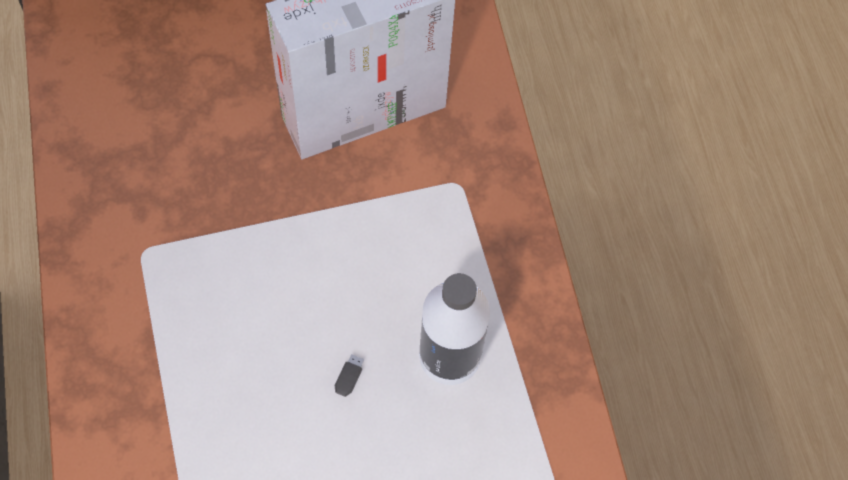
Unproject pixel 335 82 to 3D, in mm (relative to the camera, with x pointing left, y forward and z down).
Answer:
(87, 1171, -156)

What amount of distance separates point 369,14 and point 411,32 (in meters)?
0.05

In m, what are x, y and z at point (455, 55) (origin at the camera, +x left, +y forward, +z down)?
(-0.036, 1.338, -0.208)

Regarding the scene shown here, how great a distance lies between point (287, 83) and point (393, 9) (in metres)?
0.13

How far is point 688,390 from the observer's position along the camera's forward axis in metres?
2.00

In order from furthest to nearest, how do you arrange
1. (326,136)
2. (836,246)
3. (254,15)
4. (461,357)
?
(836,246) → (254,15) → (326,136) → (461,357)

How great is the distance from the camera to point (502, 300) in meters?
1.21

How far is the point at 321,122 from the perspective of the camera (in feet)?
4.02

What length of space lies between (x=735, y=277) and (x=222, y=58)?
44.47 inches

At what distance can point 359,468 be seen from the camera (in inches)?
44.22

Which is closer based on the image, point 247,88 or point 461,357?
point 461,357

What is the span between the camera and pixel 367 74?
118.3cm

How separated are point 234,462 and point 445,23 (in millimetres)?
470

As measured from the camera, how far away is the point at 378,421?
1144 mm

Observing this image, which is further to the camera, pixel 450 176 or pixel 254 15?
pixel 254 15

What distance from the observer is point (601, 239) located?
6.974ft

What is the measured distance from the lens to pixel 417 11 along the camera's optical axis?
1.13m
